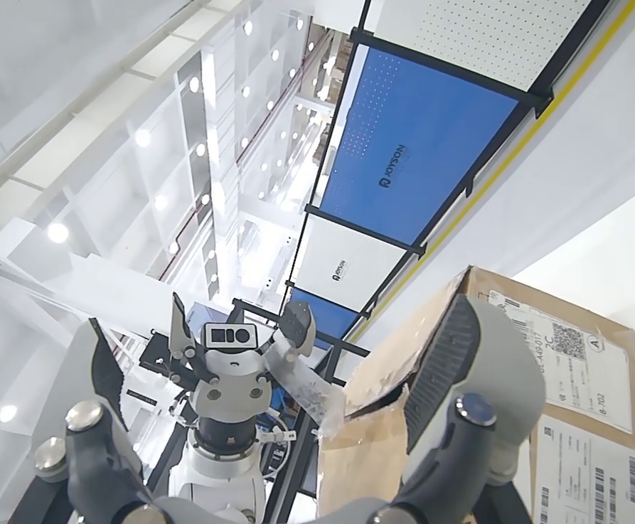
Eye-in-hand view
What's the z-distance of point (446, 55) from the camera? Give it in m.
2.026 m
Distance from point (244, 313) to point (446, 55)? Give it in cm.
191.4 cm
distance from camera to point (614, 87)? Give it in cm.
146.6 cm
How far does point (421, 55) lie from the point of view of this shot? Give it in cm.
202.2 cm
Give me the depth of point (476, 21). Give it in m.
1.874 m
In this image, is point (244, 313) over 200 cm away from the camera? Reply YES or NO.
NO
